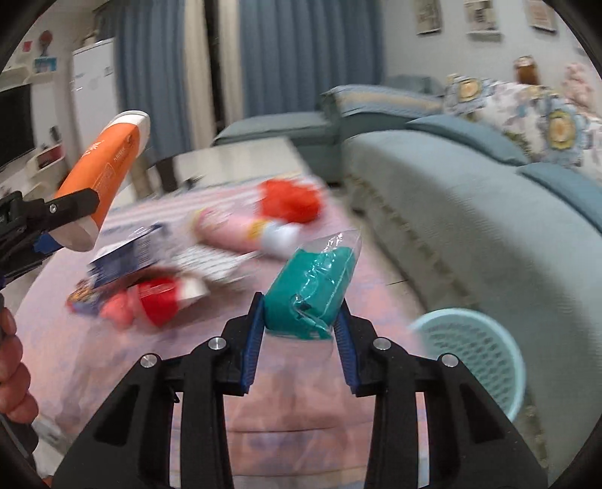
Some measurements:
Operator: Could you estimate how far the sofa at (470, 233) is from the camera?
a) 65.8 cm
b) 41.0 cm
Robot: b
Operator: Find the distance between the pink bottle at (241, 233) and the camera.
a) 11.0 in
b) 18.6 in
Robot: a
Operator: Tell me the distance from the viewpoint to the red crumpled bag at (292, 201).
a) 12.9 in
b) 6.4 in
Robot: a
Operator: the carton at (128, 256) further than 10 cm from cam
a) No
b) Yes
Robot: b
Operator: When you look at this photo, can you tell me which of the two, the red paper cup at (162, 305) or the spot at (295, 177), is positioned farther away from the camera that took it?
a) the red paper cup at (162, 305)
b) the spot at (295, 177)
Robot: b
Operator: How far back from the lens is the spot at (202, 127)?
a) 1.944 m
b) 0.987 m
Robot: a
